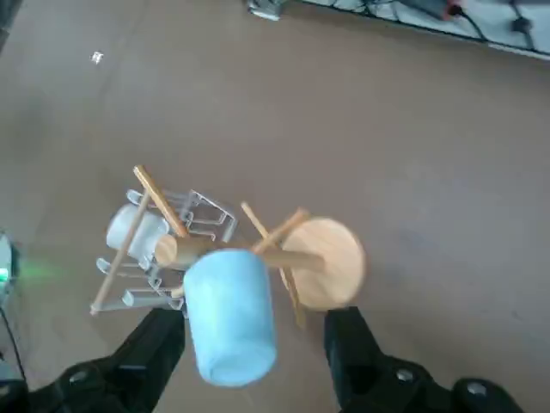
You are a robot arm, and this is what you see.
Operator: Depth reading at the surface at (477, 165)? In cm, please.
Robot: 47.1
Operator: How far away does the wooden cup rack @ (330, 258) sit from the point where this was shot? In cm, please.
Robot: 54.0
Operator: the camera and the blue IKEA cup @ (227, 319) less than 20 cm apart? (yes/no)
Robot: no
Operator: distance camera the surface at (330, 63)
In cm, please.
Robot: 60.9
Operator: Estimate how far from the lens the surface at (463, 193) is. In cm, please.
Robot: 47.4
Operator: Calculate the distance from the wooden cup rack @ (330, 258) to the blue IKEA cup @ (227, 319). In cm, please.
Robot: 31.9
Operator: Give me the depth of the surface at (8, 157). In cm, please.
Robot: 117.2
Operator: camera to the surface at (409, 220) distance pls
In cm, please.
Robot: 50.3
